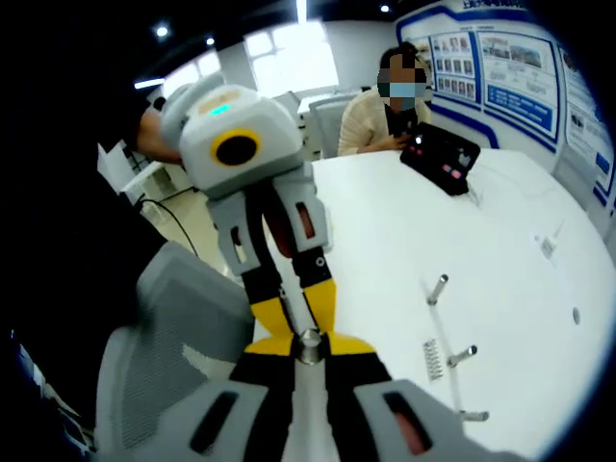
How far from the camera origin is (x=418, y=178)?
17.93 inches

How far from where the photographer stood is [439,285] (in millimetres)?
203

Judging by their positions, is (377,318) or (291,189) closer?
(291,189)

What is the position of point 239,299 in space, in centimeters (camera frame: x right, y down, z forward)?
(-10.9, 9.3, 28.4)

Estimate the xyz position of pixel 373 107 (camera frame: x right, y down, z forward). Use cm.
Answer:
(24.1, -50.5, 63.2)

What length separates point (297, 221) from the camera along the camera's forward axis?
0.433ft

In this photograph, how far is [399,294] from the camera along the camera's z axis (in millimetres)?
258

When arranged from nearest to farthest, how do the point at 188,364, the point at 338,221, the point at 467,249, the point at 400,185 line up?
1. the point at 188,364
2. the point at 467,249
3. the point at 338,221
4. the point at 400,185

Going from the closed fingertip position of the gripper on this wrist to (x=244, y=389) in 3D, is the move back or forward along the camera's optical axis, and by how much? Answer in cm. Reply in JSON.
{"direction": "back", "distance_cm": 7.5}

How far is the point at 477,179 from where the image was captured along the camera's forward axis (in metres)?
0.407

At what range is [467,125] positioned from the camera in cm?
185.0

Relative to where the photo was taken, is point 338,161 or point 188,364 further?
point 338,161

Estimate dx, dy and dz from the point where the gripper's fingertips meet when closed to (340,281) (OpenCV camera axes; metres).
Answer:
(0.040, 0.003, 0.171)

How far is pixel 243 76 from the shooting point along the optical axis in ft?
9.637

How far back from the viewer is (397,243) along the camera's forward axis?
0.324 metres

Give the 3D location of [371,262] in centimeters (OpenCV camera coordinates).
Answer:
(9.5, 3.8, 31.0)

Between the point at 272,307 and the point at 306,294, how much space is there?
0.023m

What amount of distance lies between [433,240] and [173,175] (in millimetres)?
3496

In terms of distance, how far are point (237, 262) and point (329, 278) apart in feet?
0.203

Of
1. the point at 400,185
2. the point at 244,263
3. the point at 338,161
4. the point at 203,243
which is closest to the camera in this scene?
the point at 244,263

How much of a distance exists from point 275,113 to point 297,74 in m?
4.372

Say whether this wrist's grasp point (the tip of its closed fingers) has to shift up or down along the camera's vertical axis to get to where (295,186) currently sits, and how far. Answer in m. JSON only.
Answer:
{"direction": "up", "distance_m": 0.098}

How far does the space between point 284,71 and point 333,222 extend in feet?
13.900

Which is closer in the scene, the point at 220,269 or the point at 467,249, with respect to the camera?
the point at 467,249

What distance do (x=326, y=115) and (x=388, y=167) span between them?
2.179ft

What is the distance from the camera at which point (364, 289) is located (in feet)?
0.914

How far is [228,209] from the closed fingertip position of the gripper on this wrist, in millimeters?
104
